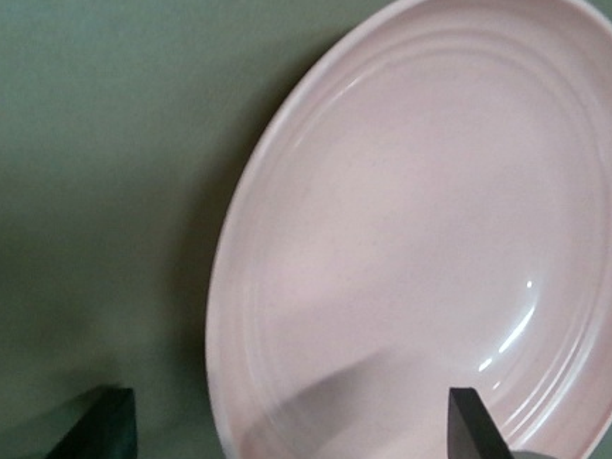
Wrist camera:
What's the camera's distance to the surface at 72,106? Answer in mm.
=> Maybe 131 mm.
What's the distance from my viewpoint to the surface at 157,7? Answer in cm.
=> It's 13.5 cm away.
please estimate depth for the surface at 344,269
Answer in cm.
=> Somewhere near 17.3 cm.
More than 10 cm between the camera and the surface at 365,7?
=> yep
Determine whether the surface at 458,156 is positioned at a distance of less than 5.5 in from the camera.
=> nope
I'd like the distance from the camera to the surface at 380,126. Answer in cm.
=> That's 16.9 cm.
